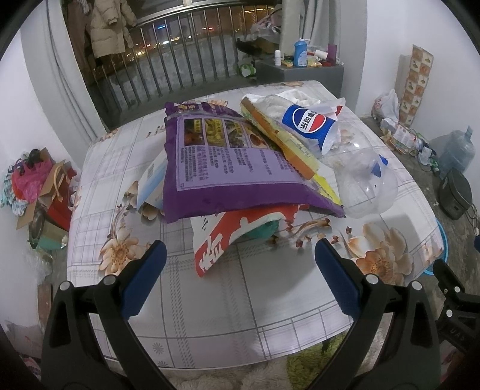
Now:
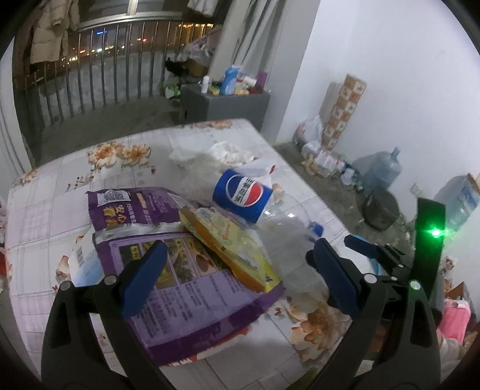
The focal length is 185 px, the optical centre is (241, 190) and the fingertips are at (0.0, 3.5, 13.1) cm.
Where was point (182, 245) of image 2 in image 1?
[240, 126]
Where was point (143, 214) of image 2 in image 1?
[211, 110]
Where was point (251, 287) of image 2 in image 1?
[301, 172]
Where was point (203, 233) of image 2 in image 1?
[259, 118]
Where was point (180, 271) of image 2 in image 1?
[232, 139]
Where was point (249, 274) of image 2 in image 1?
[300, 158]
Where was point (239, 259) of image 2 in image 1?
[291, 142]
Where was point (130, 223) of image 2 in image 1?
[198, 110]
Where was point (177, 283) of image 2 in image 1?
[228, 146]
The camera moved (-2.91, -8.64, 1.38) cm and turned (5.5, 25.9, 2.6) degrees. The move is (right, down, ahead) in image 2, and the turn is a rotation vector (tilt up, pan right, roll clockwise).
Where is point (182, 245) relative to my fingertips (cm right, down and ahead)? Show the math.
Match in image 1: (240, 126)
Lens distortion: too large to triangulate
Depth ≈ 13.9 cm
Right of the camera ≈ -4.8 cm
Down from the camera ≈ 4.4 cm
From the fingertips = (right, down, depth) - fingertips = (-4.8, 4.4, 13.9) - (0.0, 3.5, 13.1) = (-4.8, 0.9, 0.8) cm
Between the fingers? maybe
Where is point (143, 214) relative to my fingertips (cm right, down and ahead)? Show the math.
Match in image 1: (211, 110)
Lens distortion: too large to triangulate
Depth ≈ 14.4 cm
Right of the camera ≈ -8.6 cm
Down from the camera ≈ 2.1 cm
From the fingertips = (right, down, depth) - fingertips = (-8.6, 2.1, 14.4) - (0.0, 3.5, 13.1) = (-8.6, -1.4, 1.3) cm
Between the fingers? no
